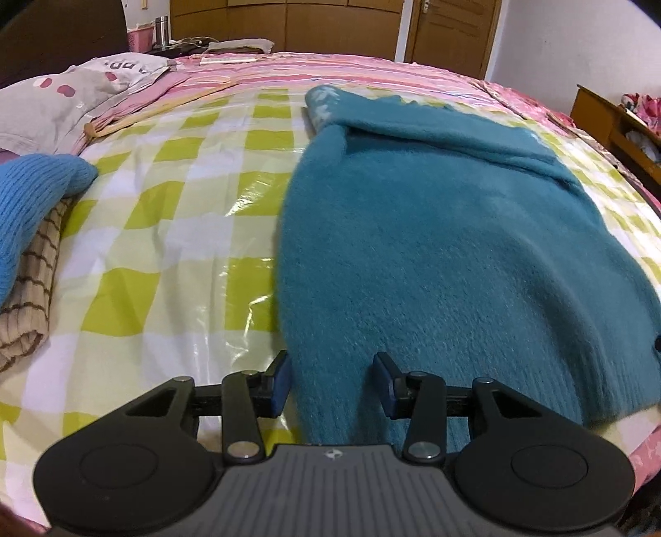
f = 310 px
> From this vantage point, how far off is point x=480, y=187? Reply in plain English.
Point x=480, y=187 is at a depth of 0.291 metres.
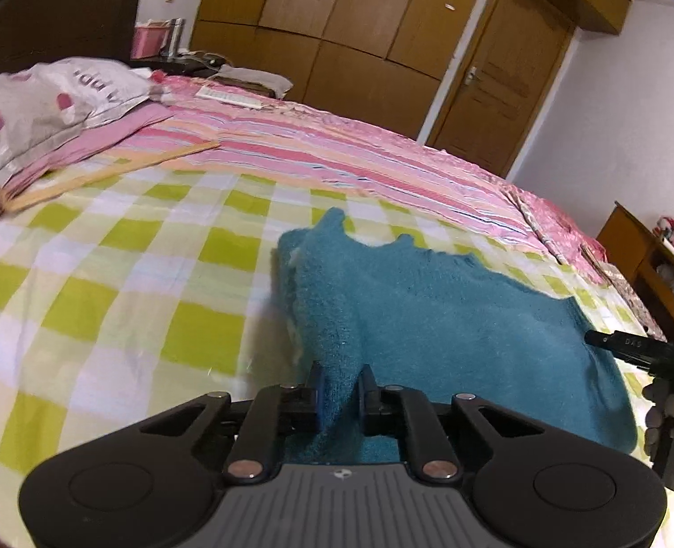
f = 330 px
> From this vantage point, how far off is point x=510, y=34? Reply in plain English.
Point x=510, y=34 is at a depth of 2.023 metres.
